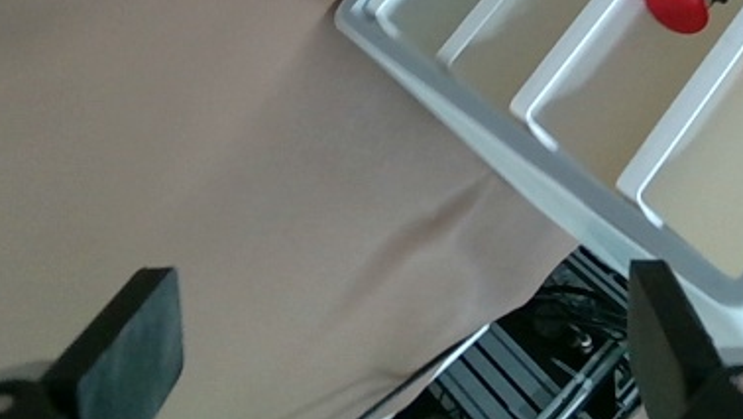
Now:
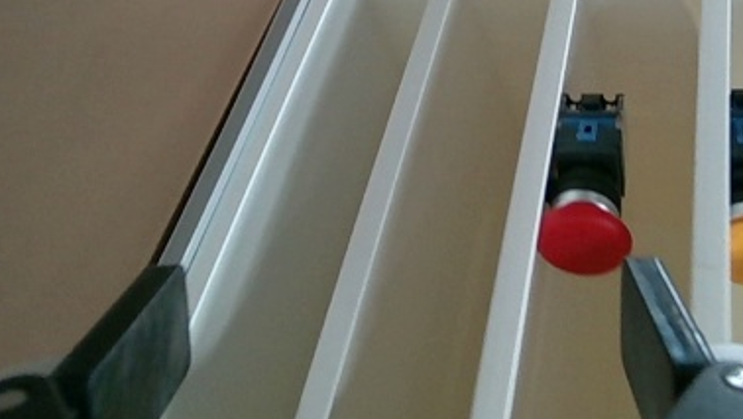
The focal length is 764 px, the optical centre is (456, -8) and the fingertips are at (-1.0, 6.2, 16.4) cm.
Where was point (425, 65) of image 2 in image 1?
out of view
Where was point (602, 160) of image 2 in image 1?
out of view
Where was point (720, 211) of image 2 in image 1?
out of view
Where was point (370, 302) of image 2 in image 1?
out of view
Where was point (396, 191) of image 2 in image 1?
out of view
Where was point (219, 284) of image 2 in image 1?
out of view
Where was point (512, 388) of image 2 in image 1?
[571, 62]
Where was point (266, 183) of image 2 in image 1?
out of view
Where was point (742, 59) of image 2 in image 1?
out of view
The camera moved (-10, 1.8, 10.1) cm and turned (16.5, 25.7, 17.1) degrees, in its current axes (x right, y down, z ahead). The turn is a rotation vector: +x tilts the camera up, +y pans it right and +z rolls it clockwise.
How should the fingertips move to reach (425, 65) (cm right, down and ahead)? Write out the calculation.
Match in image 1: out of view, so can't triangulate
Depth ~ 35.7 cm
Right of the camera = (x - centre x) * depth / focal length = (425 - 456) * 35.7 / 764 = -1.4 cm
Down from the camera = (y - centre y) * depth / focal length = (65 - (-8)) * 35.7 / 764 = 3.4 cm
Offset = (right, down, depth) - fingertips = (-1.4, 3.4, 35.7) - (-1.0, 6.2, 16.4) = (-0.4, -2.8, 19.3) cm
Between the fingers? no
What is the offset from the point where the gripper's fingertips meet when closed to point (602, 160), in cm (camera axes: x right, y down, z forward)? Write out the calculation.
Match in image 1: out of view, so can't triangulate
Depth ~ 31.9 cm
Right of the camera = (x - centre x) * depth / focal length = (602 - 456) * 31.9 / 764 = 6.1 cm
Down from the camera = (y - centre y) * depth / focal length = (160 - (-8)) * 31.9 / 764 = 7.0 cm
Offset = (right, down, depth) - fingertips = (6.1, 7.0, 31.9) - (-1.0, 6.2, 16.4) = (7.1, 0.8, 15.5) cm
Between the fingers? no
